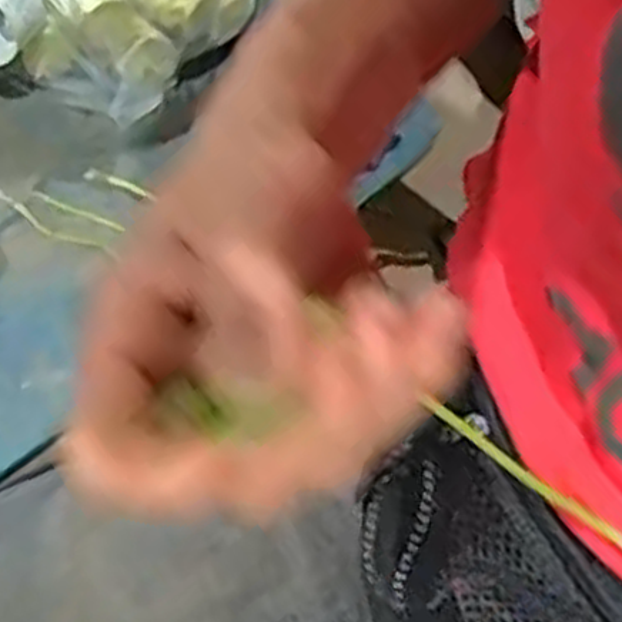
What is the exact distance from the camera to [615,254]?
314 millimetres

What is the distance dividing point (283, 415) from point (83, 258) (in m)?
0.551

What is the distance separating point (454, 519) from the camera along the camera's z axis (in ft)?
1.307

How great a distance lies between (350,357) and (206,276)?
1.67 inches

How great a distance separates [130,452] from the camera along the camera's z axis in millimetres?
244

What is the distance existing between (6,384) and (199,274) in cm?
46.8

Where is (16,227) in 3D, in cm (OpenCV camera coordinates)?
(-22.1, -6.2, 76.4)

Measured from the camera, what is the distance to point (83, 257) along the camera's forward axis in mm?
770

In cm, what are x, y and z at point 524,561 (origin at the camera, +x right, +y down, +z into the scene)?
(7.5, 8.9, 39.3)

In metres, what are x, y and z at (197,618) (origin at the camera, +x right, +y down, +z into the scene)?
(-0.045, 0.119, 0.415)

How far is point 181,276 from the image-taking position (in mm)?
273

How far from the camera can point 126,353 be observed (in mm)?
266

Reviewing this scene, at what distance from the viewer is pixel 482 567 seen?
15.75 inches

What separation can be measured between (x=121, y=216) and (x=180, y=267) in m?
0.555

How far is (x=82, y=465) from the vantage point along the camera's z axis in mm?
249

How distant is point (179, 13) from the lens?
31.93 inches
